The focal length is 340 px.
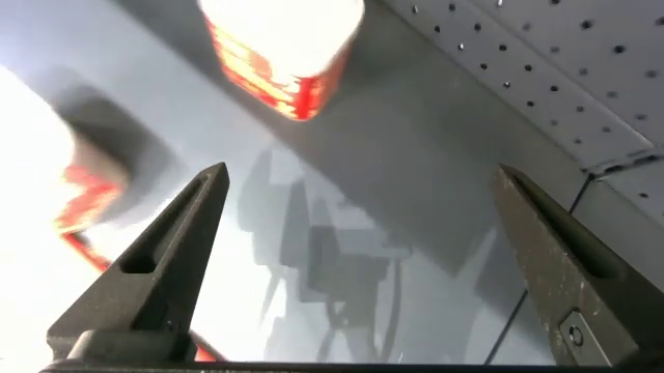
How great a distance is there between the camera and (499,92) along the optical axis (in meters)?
0.264

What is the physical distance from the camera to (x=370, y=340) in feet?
0.719

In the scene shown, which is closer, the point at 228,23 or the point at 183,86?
the point at 228,23

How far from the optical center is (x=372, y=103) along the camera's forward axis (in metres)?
0.259

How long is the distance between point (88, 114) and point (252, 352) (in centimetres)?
21.0

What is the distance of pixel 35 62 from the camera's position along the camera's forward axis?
25.7 cm

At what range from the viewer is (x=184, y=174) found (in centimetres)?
24.6

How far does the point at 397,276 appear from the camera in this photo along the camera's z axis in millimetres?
232

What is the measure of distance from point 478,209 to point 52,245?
0.995 feet

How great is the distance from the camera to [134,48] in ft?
0.889

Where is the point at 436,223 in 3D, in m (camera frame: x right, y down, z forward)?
(0.075, 0.026, 0.245)

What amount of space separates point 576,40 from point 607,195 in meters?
0.127

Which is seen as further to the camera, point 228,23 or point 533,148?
point 533,148

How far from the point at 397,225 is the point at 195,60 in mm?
206

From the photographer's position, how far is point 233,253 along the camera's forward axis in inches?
9.01

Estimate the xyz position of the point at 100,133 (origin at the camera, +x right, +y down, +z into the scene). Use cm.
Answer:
(-17.2, -4.0, 25.0)
